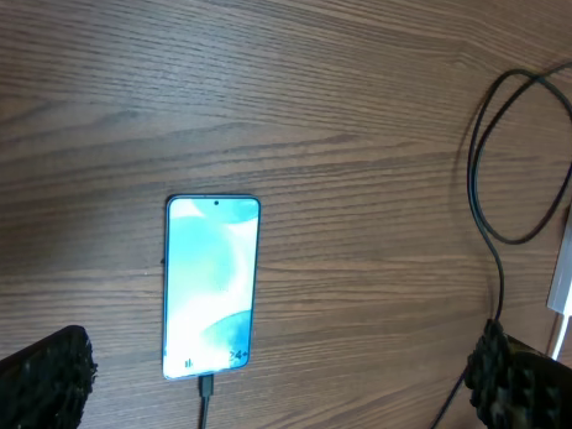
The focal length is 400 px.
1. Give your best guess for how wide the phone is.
Approx. 0.074 metres.
